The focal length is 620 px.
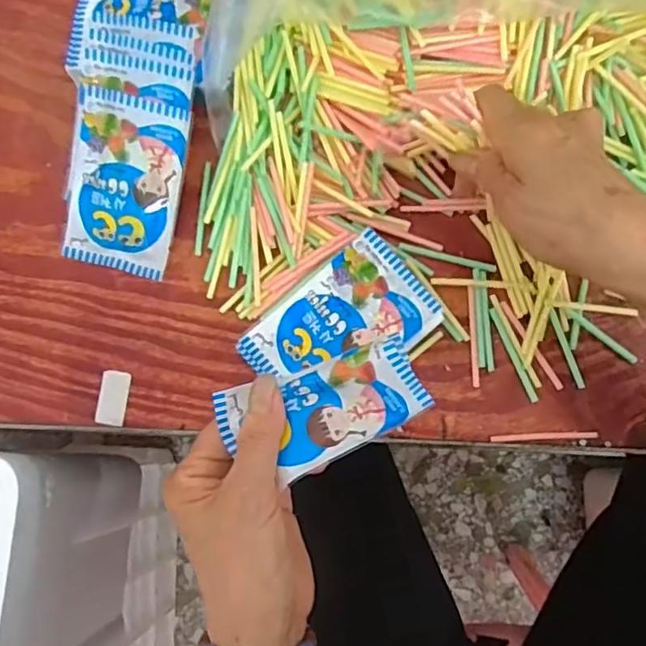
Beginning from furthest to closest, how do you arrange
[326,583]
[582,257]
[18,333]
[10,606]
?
1. [326,583]
2. [18,333]
3. [10,606]
4. [582,257]

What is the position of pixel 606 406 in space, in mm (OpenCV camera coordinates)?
(170, 50, 365)

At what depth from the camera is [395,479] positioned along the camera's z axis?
0.517m

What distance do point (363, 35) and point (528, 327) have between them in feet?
0.668

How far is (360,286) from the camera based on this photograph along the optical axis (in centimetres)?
37.1

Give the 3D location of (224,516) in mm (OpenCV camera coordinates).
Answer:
(-46, 91, 288)

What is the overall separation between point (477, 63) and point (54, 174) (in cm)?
27.6

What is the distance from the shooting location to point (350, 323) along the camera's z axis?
0.371 m

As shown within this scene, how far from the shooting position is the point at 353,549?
491mm

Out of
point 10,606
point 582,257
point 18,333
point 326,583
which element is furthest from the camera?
point 326,583

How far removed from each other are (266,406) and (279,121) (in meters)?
0.183

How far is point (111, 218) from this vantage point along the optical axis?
15.10 inches

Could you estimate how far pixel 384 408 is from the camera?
0.298 meters

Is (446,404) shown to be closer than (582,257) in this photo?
No

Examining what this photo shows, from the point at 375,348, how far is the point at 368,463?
0.831 feet

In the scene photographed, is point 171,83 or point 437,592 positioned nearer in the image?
point 171,83

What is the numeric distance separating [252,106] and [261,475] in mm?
226

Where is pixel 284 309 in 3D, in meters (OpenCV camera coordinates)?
(-0.023, -0.008, 0.372)

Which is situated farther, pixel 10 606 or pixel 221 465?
pixel 10 606

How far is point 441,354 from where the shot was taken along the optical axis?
37.4 cm

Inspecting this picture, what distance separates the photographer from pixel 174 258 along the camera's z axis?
0.391 m

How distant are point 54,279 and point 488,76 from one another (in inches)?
11.66

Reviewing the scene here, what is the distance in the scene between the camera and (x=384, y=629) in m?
0.475
